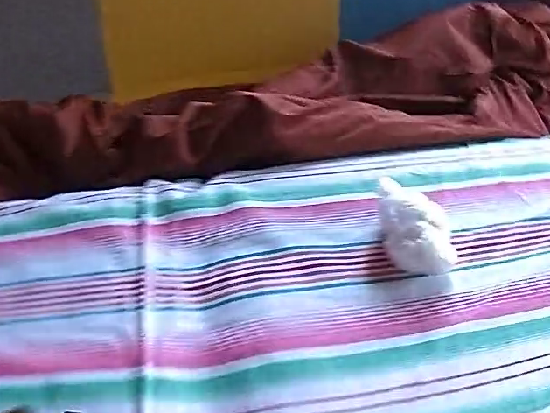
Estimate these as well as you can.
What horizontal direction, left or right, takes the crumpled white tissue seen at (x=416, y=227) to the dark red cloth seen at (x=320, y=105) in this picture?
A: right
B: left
B
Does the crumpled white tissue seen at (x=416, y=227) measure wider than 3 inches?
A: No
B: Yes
A
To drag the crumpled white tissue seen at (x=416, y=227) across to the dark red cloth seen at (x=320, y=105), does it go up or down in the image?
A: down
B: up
B
